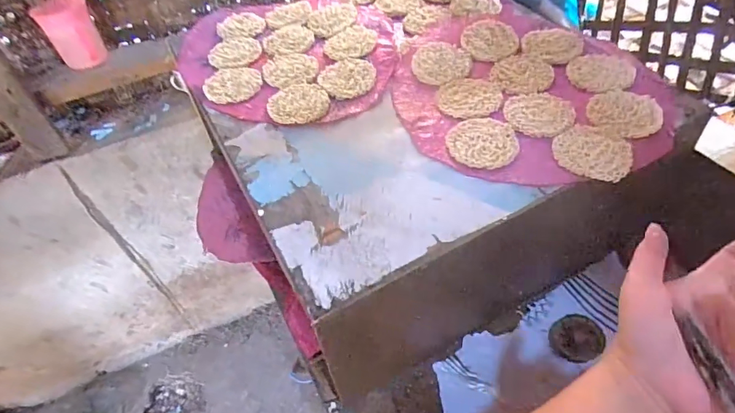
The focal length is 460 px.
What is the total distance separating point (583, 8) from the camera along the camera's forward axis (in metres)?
0.846

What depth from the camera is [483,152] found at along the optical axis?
0.515 m

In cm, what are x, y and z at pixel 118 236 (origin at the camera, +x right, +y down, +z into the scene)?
(-58.0, 7.0, 106.7)

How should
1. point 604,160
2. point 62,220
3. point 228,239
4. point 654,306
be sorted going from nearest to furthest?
point 654,306, point 604,160, point 228,239, point 62,220

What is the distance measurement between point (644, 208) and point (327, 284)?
449 mm

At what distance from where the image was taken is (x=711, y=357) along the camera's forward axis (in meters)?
0.271

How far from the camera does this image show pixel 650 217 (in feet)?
1.977

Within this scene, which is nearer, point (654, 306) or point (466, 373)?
point (654, 306)

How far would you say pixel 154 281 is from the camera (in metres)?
1.226

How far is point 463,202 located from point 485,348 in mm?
240

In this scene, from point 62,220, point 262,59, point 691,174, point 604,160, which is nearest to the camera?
point 604,160

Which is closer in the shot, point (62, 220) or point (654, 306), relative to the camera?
point (654, 306)

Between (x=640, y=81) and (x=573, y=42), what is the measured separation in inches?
4.50

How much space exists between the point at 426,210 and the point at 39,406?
1540 millimetres

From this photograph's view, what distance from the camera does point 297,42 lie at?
69.9 centimetres

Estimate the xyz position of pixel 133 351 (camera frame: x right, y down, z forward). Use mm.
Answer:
(-722, 449, 1412)

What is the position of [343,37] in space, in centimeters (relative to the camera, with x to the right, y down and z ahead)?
(-3.6, -25.6, 69.2)

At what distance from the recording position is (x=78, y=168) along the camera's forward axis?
906 mm

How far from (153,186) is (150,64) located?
262 millimetres

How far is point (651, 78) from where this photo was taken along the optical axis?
574mm

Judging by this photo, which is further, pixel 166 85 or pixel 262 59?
pixel 166 85

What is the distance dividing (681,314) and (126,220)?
3.477 feet

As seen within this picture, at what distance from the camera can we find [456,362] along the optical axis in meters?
0.603
